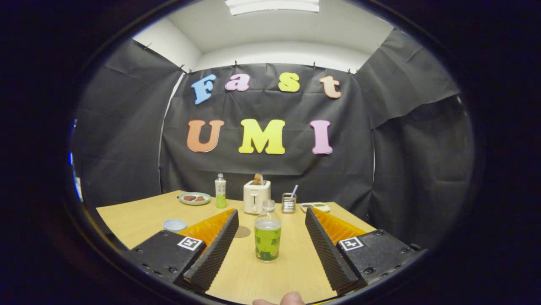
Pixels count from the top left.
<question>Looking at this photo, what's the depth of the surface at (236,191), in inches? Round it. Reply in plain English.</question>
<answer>The estimated depth of the surface at (236,191) from the camera is 35 inches.</answer>
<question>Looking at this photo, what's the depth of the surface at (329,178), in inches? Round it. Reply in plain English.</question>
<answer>The estimated depth of the surface at (329,178) from the camera is 35 inches.</answer>
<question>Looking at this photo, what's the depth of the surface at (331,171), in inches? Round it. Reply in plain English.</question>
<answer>The estimated depth of the surface at (331,171) from the camera is 36 inches.</answer>
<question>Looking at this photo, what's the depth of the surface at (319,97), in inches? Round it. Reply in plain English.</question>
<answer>The estimated depth of the surface at (319,97) from the camera is 38 inches.</answer>
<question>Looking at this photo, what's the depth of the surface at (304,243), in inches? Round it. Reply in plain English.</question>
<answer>The estimated depth of the surface at (304,243) from the camera is 14 inches.</answer>
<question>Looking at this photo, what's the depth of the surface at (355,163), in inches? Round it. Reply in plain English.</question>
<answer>The estimated depth of the surface at (355,163) from the camera is 35 inches.</answer>
